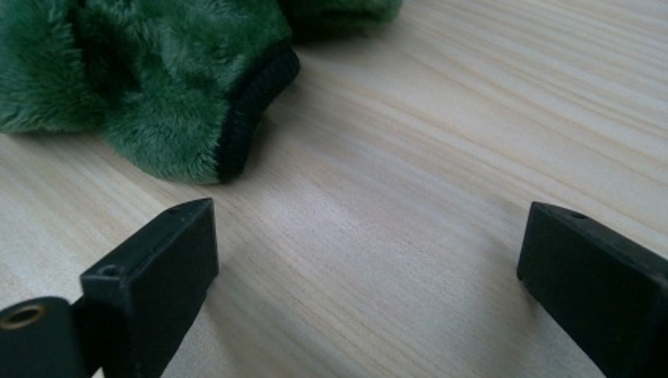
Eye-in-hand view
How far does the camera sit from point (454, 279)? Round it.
It's 10 cm away.
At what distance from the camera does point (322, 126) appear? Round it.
Around 12 cm.
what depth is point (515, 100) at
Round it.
13 cm, roughly.
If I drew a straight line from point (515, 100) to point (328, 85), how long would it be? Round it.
I'd say 7 cm.
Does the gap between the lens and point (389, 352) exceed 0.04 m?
yes
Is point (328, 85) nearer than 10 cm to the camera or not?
no
